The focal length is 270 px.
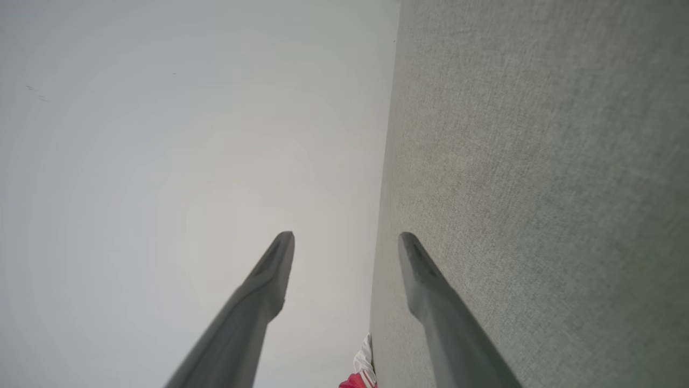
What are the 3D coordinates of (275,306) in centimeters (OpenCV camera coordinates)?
(-2.2, 3.6, 8.6)

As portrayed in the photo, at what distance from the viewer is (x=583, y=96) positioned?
0.325 feet

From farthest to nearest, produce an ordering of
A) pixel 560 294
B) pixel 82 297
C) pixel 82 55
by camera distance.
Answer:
pixel 82 297 > pixel 82 55 > pixel 560 294

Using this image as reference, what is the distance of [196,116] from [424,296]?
0.57 meters

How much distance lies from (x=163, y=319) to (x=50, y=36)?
0.74m

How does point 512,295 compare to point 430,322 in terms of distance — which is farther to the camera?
point 512,295

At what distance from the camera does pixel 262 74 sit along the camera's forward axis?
1.647ft

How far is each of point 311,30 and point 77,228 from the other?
27.60 inches

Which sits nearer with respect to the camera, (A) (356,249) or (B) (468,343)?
(B) (468,343)

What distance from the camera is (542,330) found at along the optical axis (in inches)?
4.87

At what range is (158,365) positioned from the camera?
794 mm

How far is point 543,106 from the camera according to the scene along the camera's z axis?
0.383 feet

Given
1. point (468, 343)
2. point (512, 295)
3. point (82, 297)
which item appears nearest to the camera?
point (468, 343)

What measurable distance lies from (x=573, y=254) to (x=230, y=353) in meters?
0.13

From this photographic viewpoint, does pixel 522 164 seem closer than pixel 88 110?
Yes

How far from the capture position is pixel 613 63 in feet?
0.29

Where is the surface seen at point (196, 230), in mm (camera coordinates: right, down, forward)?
(-364, 91, 660)

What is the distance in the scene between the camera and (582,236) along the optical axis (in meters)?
0.10

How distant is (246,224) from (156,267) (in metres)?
0.28

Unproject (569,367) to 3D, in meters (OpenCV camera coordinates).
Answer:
(0.097, 0.075, 0.110)

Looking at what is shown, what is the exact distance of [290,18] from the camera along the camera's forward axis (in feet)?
1.52

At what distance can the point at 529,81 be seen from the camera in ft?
0.40
